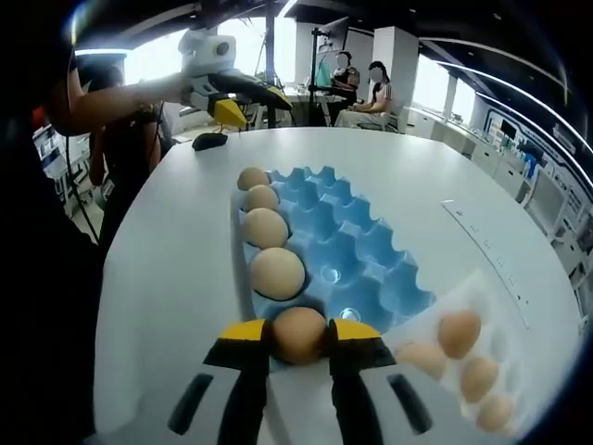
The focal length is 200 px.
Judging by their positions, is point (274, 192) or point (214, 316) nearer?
point (214, 316)

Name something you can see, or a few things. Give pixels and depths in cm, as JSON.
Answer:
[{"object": "egg", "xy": [297, 334], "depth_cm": 9.6}]

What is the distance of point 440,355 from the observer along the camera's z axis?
93 mm

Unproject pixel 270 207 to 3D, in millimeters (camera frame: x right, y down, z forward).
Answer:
(-29, -21, 191)

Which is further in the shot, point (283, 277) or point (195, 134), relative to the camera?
point (195, 134)

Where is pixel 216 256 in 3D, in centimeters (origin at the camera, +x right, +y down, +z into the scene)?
(-8.9, 3.0, 19.6)

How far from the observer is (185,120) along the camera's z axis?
10.443 feet

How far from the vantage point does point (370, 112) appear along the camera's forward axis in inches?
69.24

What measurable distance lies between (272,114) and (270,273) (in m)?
0.753

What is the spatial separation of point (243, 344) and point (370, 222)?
0.177 meters

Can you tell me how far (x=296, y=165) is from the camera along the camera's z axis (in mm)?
356

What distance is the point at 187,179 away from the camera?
0.318 meters

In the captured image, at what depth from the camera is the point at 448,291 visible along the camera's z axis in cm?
16.6

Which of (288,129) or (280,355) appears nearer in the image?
(280,355)

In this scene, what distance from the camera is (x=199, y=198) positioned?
0.893 ft

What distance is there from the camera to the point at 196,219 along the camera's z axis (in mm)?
238

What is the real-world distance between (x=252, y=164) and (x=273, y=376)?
1.145 ft

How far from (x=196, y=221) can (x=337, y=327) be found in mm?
221
